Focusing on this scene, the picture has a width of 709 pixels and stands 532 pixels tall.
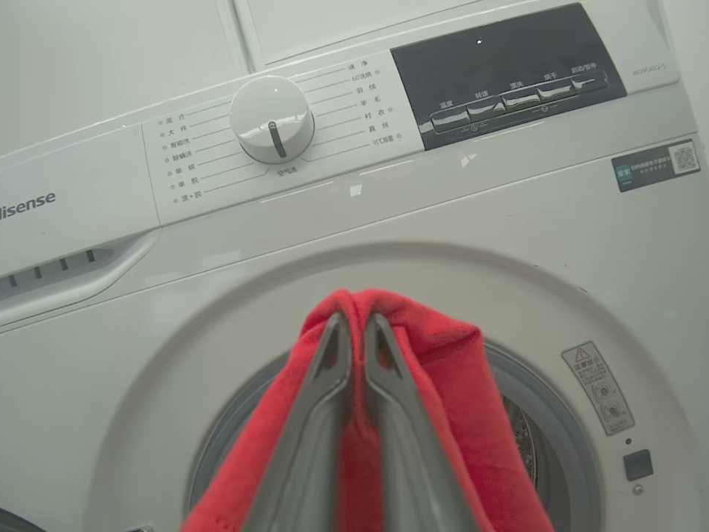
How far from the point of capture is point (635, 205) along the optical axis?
0.832 ft

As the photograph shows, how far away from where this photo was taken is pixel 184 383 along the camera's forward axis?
0.265m

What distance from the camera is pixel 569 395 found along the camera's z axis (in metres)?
0.276

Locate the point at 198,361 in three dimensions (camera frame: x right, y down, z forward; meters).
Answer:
(-0.116, 0.072, 0.265)

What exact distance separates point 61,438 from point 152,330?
10.7 centimetres

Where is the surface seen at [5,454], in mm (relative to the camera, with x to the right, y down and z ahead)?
(-263, 142, 250)

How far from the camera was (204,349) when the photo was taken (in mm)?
264

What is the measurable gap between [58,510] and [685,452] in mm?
480

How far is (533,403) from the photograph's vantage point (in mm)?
271

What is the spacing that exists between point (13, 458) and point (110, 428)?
0.251ft

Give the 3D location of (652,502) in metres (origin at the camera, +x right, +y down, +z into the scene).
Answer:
(0.239, 0.189, 0.270)

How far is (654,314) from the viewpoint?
0.257 meters

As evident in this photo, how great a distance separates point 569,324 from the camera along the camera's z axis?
27.1 centimetres

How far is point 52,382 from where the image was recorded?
253 millimetres

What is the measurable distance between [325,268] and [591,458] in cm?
25.8

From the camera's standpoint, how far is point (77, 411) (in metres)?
0.255

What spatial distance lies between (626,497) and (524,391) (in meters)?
0.131

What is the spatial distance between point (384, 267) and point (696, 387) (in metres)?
0.250
